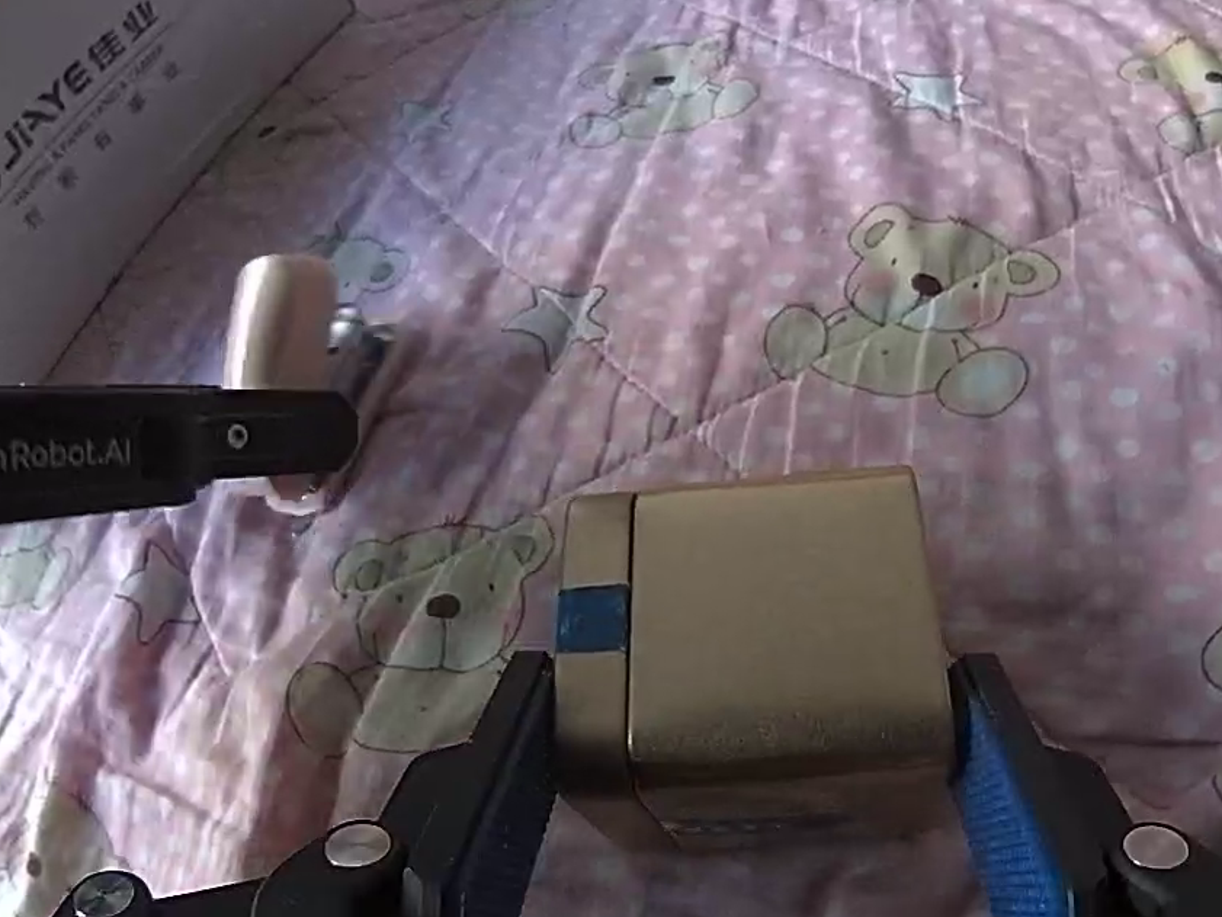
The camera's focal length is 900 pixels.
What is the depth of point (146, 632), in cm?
18.4
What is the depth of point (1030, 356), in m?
0.19
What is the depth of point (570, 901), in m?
0.14
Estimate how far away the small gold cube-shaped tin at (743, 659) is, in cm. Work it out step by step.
Actual size ≈ 5.0 cm
Edge pixels: (555, 675), (944, 644)
Size in the image = √((944 - 555)² + (675 - 644)²) = 390 px
Distance from the camera = focal length · actual size / size in the image = 900 · 5.0 / 390 = 11.5 cm
